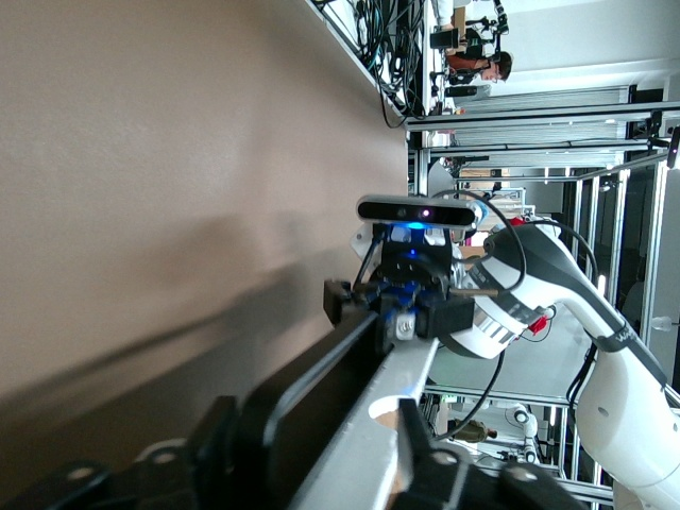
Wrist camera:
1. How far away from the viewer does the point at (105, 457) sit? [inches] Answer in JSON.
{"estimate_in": 10.3}
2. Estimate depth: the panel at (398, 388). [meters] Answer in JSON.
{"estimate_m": 0.226}
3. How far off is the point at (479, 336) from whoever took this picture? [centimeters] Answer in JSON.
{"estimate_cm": 46.2}
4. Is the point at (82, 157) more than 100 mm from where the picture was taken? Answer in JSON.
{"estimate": true}
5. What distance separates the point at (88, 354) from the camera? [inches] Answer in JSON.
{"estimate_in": 9.7}
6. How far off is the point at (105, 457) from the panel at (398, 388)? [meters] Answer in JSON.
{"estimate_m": 0.194}
